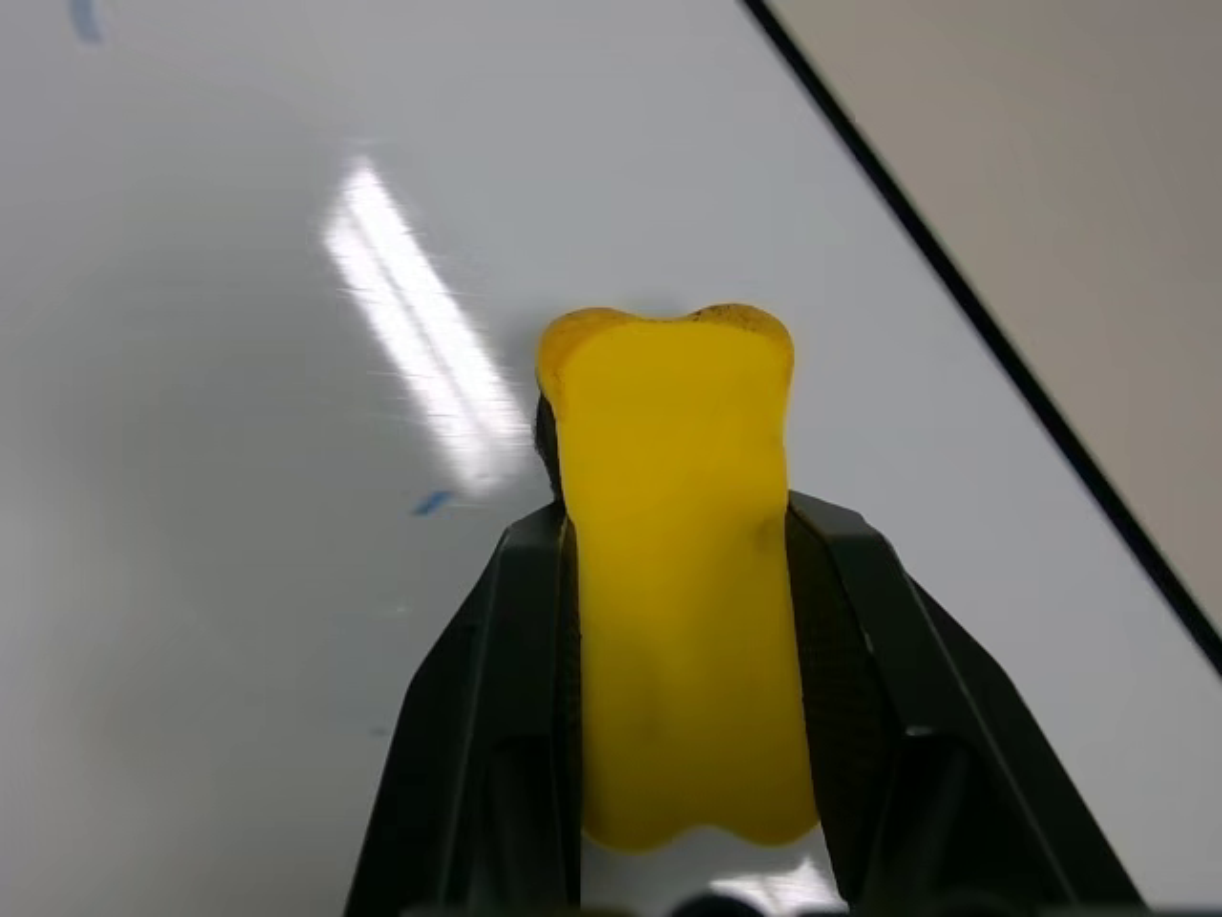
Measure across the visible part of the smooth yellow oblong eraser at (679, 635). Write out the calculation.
Physical size ~ 5.9 cm
Edges: (663, 321), (689, 825)
Size in pixels = sqrt((689 - 663)**2 + (825 - 321)**2) = 505 px
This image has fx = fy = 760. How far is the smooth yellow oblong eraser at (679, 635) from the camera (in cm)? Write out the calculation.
Depth = focal length * physical size / size in pixels = 760 * 5.9 / 505 = 8.9 cm
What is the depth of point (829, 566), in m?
0.077
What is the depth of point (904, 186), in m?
0.137
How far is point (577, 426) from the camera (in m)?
0.093
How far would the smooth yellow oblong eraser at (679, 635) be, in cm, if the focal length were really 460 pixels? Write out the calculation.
Depth = focal length * physical size / size in pixels = 460 * 5.9 / 505 = 5.4 cm
